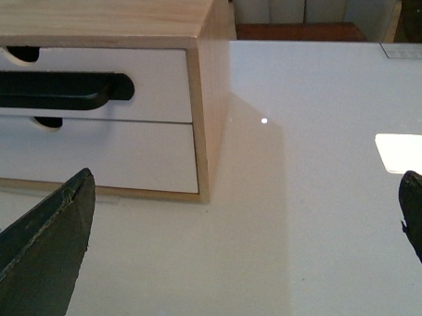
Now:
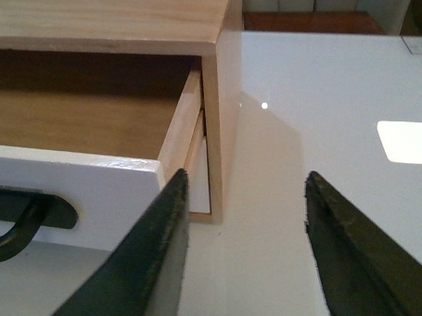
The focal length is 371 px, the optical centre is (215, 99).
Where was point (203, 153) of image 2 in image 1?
[190, 135]
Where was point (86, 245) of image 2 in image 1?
hidden
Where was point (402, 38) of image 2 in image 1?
[381, 44]
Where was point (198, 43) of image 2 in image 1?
[182, 37]
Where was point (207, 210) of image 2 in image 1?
[195, 190]
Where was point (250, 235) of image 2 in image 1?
[234, 213]
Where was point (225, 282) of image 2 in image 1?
[211, 251]
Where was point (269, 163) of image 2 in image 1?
[254, 154]
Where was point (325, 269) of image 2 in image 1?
on the gripper
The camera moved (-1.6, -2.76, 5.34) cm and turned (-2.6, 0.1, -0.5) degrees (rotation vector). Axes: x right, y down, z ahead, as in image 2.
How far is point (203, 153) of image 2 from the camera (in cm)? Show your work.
In image 1: (190, 135)
Lens distortion: small
Corrected for the turn = (190, 135) rotated by (2.6, -0.1, 0.5) degrees = (189, 118)
Parallax in y = 118 - 153 = -35 px
Pixels from centre = 118 - 99 = 19 px
Depth = (focal length * move down - pixels from centre * move ahead) / parallax = (371 * (-2.76) - 19 * 5.34) / (-35) = (-1023.96 - 101.46) / (-35) = -1125.42 / (-35) = 32.2 cm
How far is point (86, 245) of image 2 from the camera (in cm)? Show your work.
In image 1: hidden, so can't triangulate
Depth by eye: about 22.4 cm
